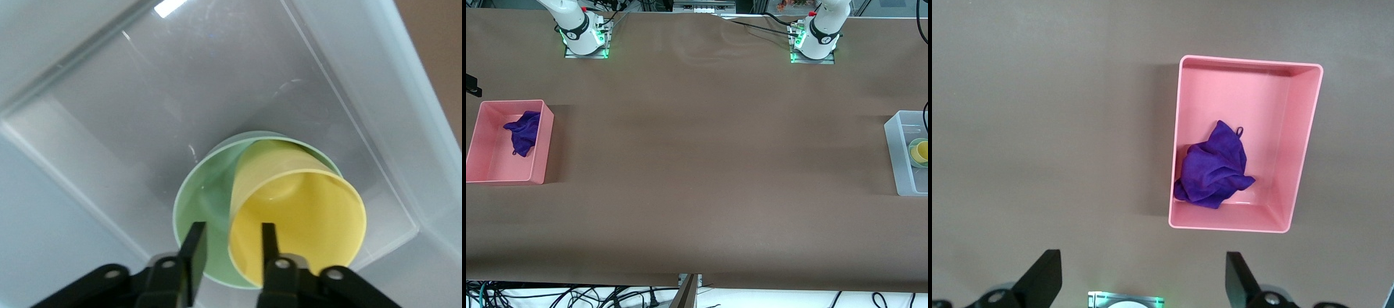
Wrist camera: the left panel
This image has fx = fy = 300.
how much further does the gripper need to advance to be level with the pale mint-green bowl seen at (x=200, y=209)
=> 7 centimeters.
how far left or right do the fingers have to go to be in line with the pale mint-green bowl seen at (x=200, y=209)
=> Left 3 centimeters.
